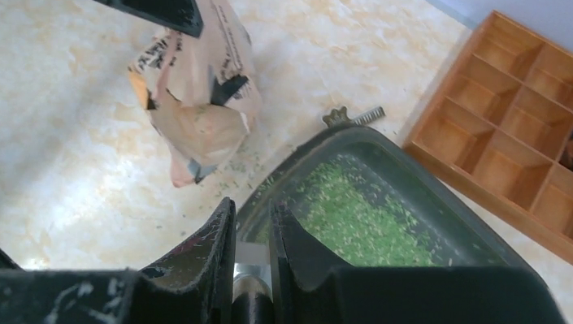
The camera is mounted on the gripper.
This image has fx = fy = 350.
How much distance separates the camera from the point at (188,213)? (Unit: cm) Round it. 48 centimeters
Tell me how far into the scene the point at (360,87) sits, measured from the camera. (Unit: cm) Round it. 55 centimeters
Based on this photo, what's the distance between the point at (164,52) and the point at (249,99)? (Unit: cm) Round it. 10 centimeters
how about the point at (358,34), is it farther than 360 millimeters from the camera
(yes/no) yes
